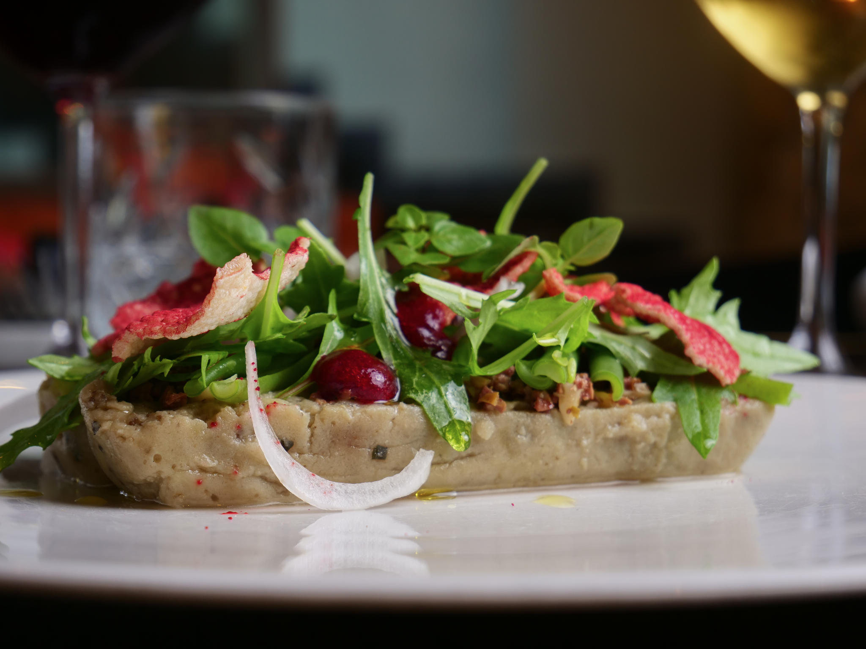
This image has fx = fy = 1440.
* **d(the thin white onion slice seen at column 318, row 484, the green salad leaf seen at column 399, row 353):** 1.2 inches
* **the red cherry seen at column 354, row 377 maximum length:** 0.6 inches
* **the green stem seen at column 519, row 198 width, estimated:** 0.1 inches
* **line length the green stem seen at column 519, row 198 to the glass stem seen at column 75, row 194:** 5.4 inches
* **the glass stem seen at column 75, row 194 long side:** 2.9 inches
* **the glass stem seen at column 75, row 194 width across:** 0.3 inches
